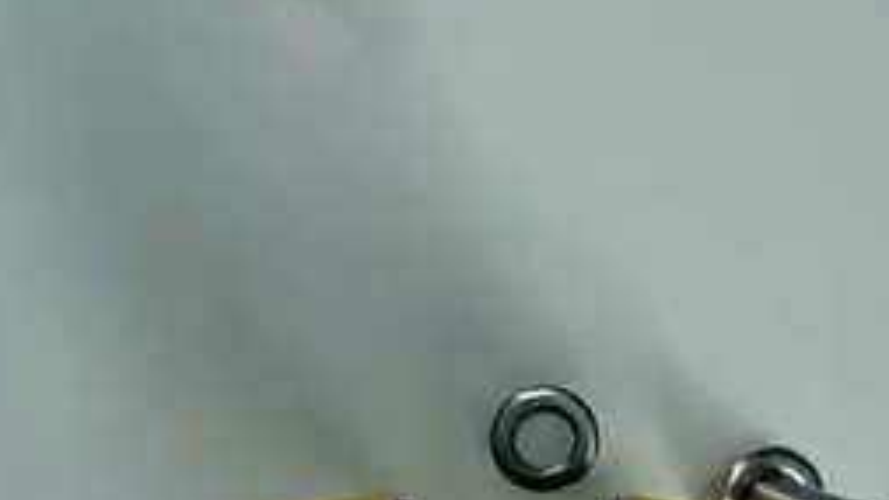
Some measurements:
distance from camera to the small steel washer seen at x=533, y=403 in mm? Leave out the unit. 131
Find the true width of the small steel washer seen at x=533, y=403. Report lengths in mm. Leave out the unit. 19
